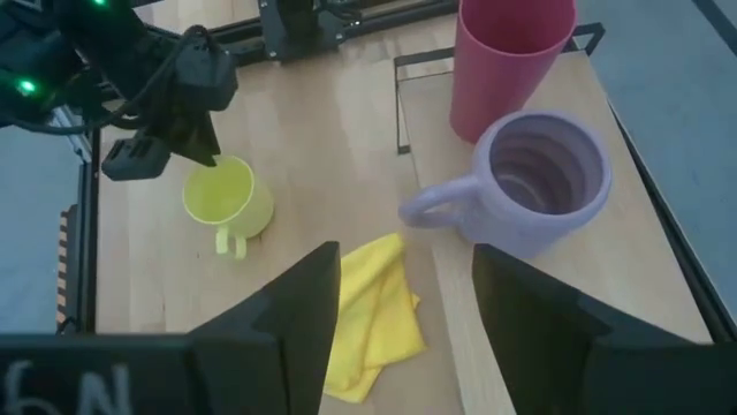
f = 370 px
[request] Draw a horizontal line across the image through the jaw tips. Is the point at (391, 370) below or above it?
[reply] below
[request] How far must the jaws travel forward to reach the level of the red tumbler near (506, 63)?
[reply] roughly 16.5 cm
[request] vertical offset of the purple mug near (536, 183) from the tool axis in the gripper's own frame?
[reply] 2.7 cm down
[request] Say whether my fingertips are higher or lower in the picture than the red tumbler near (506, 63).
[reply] lower
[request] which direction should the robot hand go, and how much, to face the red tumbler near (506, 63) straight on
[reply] 7.8 cm right, 5.9 cm up
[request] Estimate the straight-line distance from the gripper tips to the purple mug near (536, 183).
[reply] roughly 21.6 cm
